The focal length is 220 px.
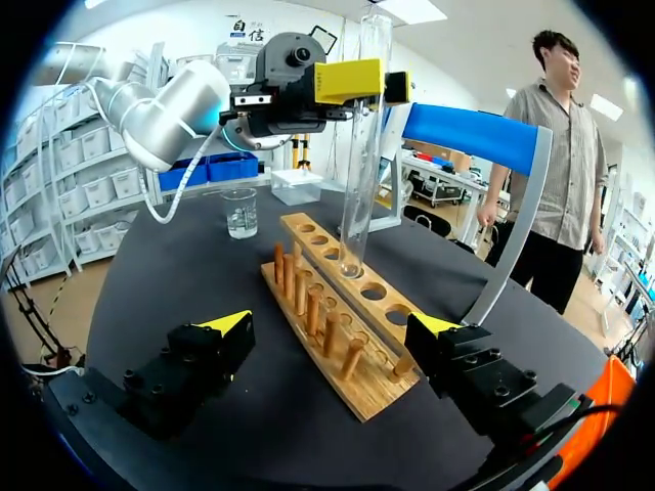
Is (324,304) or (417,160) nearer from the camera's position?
(324,304)

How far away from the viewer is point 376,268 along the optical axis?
1.114ft

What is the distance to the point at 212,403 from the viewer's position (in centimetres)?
13.0

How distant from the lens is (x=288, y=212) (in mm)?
507

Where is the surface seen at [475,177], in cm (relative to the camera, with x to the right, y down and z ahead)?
(119.7, -51.2, 146.2)

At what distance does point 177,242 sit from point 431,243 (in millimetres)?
523

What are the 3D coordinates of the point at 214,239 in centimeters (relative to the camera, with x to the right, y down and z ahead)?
(-22.5, 0.2, 37.2)

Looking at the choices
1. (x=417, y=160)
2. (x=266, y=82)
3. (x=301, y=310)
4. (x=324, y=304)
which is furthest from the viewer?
(x=417, y=160)

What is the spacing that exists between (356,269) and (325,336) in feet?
0.20

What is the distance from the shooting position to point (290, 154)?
68.86 inches

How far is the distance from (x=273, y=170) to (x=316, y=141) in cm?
73.7

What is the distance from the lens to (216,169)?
1.44m

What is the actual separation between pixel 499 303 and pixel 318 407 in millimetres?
316

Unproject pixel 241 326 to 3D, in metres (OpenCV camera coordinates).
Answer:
(-0.039, 0.038, 0.082)

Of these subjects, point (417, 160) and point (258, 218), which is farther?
point (417, 160)

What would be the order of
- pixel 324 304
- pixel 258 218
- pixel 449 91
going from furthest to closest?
pixel 449 91
pixel 258 218
pixel 324 304

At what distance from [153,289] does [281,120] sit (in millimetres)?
297

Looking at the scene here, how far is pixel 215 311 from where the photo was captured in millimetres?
230

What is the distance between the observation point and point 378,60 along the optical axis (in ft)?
0.26

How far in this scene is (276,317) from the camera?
238 millimetres

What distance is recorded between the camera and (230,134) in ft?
0.74

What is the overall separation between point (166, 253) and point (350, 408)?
1.272ft

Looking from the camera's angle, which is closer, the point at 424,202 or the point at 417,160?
the point at 417,160
